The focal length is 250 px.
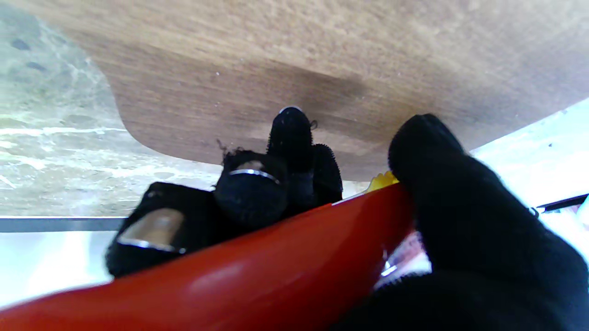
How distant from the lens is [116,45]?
0.315ft

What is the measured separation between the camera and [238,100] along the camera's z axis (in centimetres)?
13.5

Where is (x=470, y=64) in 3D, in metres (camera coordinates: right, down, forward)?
(0.091, -0.049, 0.123)

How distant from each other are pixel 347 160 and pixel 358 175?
0.046m

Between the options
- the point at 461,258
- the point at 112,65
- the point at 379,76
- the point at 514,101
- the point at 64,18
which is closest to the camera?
the point at 461,258

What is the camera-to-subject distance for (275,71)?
0.117 m

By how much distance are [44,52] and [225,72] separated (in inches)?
3.07

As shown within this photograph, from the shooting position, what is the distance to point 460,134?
0.194 m

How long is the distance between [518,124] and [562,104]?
2.7cm

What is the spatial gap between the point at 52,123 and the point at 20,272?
349 millimetres

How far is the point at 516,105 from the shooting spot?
16.1cm

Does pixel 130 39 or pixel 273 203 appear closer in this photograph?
pixel 273 203

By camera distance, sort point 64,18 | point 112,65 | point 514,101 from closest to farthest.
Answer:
point 64,18
point 112,65
point 514,101

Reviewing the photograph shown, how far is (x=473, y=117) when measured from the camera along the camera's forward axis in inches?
6.80

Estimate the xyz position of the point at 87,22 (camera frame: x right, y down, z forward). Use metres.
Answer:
(-0.069, -0.049, 0.086)

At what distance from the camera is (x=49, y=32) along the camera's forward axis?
0.323ft

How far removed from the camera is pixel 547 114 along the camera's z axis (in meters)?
0.173

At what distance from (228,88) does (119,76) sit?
1.88 inches

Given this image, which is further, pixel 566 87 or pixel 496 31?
pixel 566 87

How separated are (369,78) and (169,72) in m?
0.095

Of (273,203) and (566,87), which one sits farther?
(566,87)

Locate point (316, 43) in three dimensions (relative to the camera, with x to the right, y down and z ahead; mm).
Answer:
(13, -50, 105)

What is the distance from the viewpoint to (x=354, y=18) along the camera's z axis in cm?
9.5
